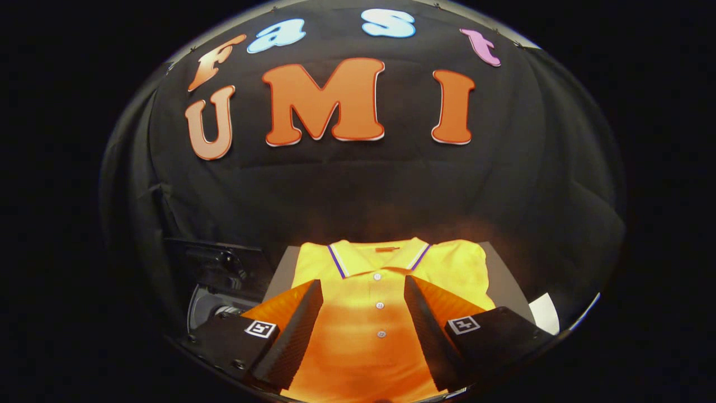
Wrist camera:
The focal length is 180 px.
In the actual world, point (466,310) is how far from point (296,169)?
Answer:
63.6 cm
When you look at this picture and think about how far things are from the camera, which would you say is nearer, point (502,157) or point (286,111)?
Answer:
Point (286,111)
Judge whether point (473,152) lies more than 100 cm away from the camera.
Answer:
No
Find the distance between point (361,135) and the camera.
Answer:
52.9 cm
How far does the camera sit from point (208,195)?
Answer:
64.2 cm
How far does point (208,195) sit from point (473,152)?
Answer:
115.1 cm
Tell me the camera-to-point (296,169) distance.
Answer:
59.7 cm
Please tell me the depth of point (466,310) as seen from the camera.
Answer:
8.0 cm
